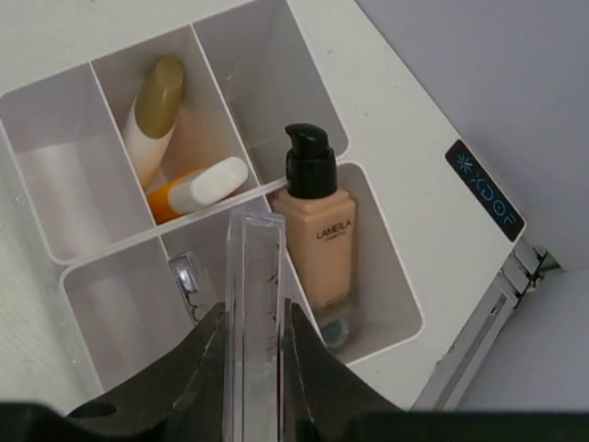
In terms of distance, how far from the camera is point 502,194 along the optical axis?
0.527 meters

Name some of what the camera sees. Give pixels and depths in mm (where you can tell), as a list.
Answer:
- olive-capped tube (154, 105): 270 mm
- clear flat plastic case (254, 280)
- beige pump bottle (317, 230): 242 mm
- white tray (106, 304): 312 mm
- orange tube (193, 189): 239 mm

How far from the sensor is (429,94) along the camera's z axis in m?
0.520

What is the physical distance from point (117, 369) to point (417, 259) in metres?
0.263

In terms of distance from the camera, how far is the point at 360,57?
0.488m

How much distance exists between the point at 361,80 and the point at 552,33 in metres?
0.155

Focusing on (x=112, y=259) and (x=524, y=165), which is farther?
(x=524, y=165)

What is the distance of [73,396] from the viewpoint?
0.292 meters

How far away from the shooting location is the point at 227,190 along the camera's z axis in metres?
0.248

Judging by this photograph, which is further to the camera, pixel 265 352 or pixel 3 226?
pixel 3 226

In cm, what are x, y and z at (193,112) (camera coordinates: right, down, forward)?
(-5.6, -5.9, 28.8)

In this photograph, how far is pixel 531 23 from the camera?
1.399 ft

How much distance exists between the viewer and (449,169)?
50.1cm

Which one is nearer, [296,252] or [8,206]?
[296,252]

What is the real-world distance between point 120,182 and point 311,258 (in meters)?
0.112

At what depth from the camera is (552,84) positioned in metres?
0.445

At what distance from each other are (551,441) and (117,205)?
28.7cm

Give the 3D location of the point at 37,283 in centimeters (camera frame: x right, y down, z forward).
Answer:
(-15.3, 3.7, 30.2)
